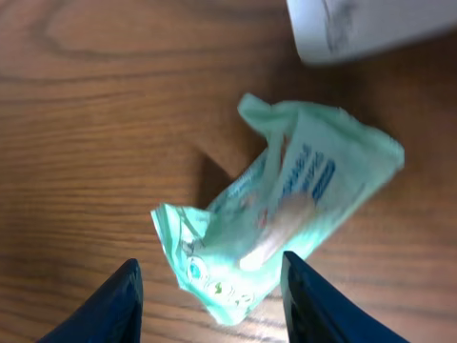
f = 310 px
Operator: Is the pale green packet @ (343, 158) sitting left or right of the fingertips? Reply in plain English.
Robot: To center on the pale green packet @ (343, 158), the arm must translate right.
Operator: How far forward must the end effector still travel before its fingertips draw level with the pale green packet @ (343, 158) in centimeters? Reply in plain English.
Robot: The approach depth from the fingertips to the pale green packet @ (343, 158) is about 6.0 centimetres.
